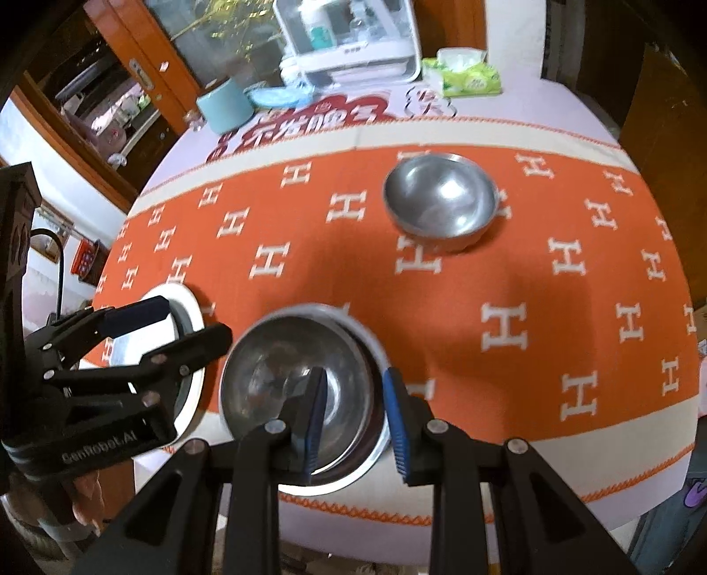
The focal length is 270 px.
As far as I can tell, the spot at pixel 423,202 is 252 millimeters from the camera.
The range from the camera to the spot at pixel 223,431 is 248 millimeters.
The distance of the spot at pixel 211,101 from the spot at pixel 223,431 is about 637 millimeters.
